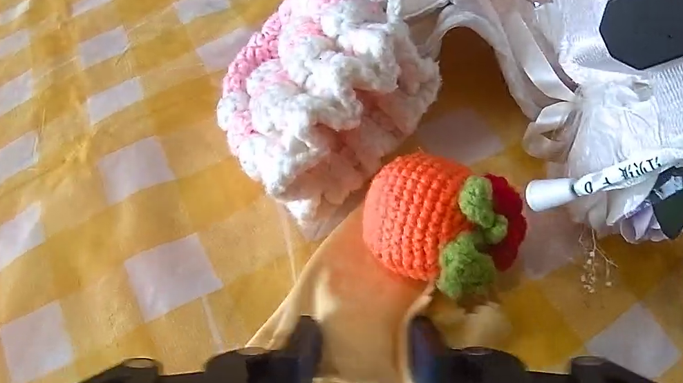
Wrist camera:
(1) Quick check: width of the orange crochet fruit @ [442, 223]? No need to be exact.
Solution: roughly 5cm
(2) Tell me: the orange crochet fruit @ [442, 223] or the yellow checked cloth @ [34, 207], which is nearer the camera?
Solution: The orange crochet fruit, it seems.
